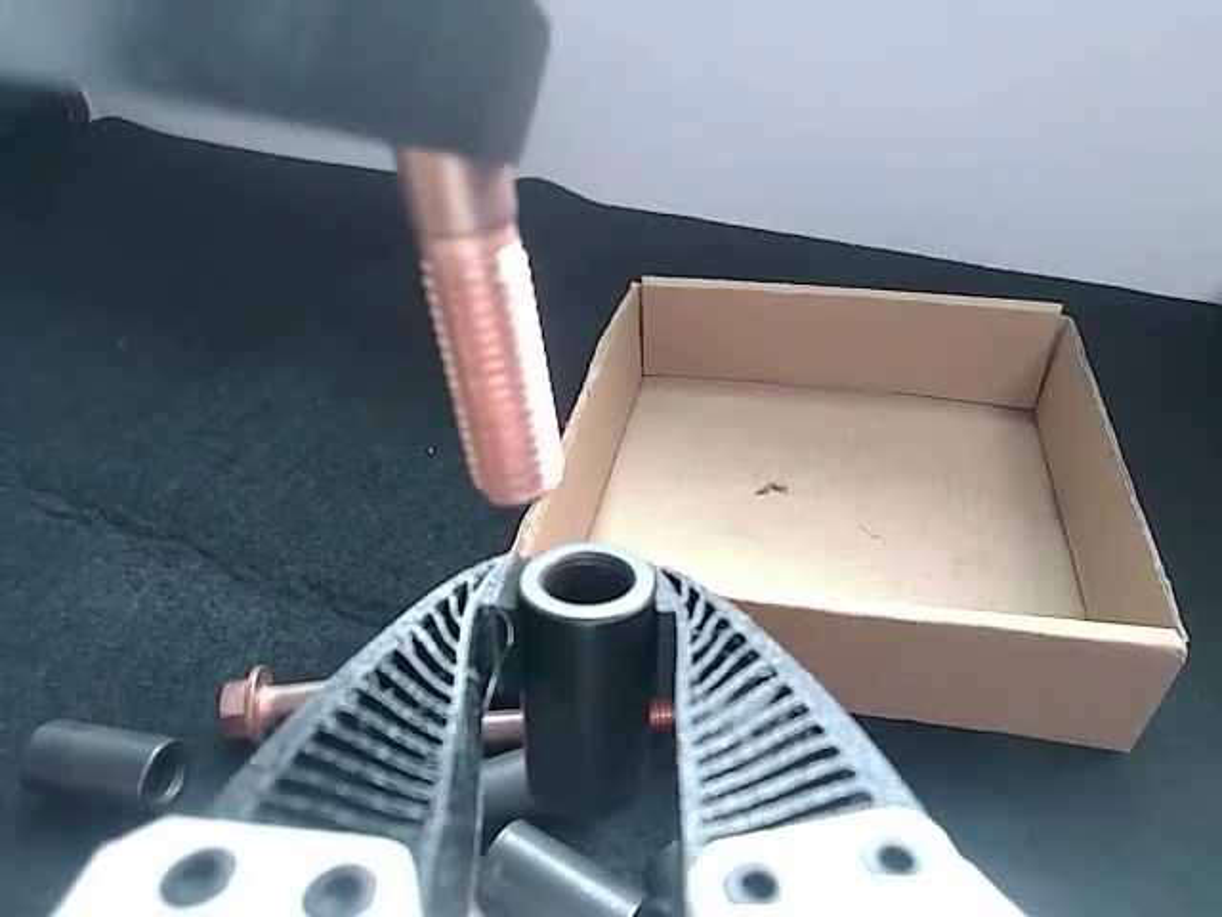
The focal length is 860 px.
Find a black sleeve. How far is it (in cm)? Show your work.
Pixel: (587, 669)
Edge pixels: (592, 545), (592, 818)
Size in the image = 818 - 545 = 273 px
True size: about 4.0 cm
Distance = focal length * true size / size in the image = 860 * 4.0 / 273 = 12.6 cm
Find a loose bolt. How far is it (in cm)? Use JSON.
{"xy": [258, 702], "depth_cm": 22.8}
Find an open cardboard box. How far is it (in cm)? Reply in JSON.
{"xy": [841, 461], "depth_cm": 31.3}
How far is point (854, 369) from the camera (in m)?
0.330
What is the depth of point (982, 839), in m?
0.208
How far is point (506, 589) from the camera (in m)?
0.120
